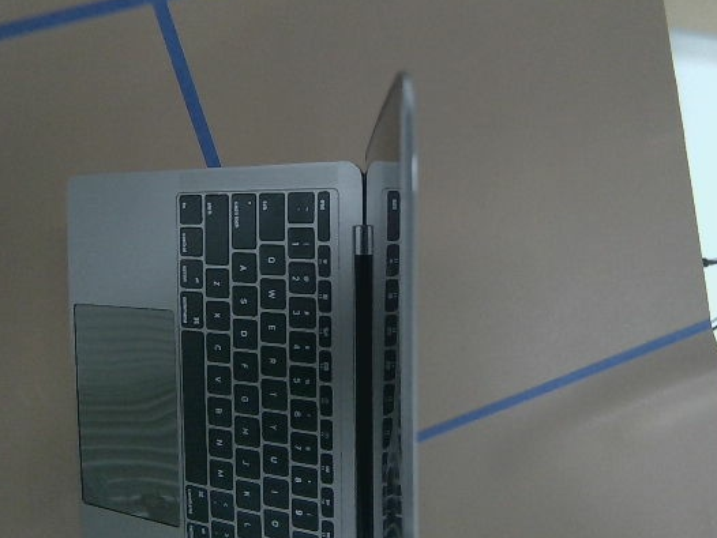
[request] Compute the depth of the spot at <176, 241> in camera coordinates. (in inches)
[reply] approximately 11.3 inches
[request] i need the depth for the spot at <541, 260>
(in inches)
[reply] approximately 21.5 inches
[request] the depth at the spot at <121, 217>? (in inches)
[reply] approximately 11.7 inches
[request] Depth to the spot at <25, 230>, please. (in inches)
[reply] approximately 17.7 inches
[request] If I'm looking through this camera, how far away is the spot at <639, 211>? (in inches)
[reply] approximately 22.0 inches
